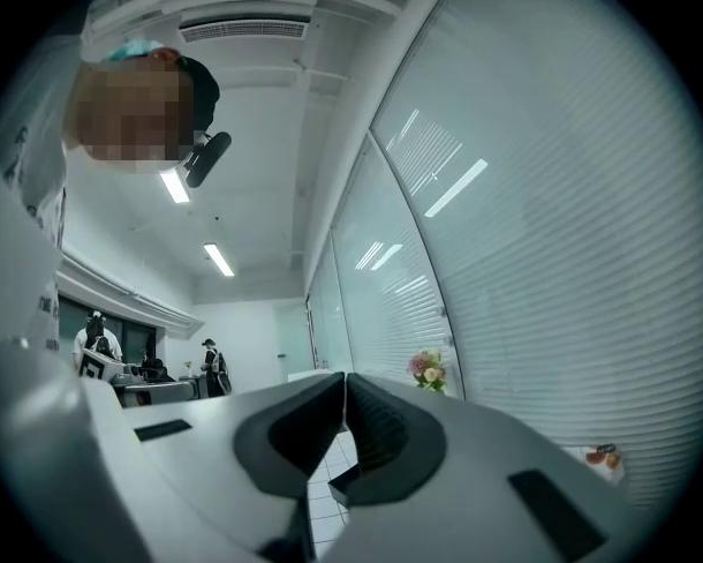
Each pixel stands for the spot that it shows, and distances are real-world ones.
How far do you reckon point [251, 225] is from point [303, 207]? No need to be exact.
About 1.1 meters
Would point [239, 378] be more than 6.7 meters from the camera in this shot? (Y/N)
N
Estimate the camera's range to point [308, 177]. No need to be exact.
About 2.5 meters
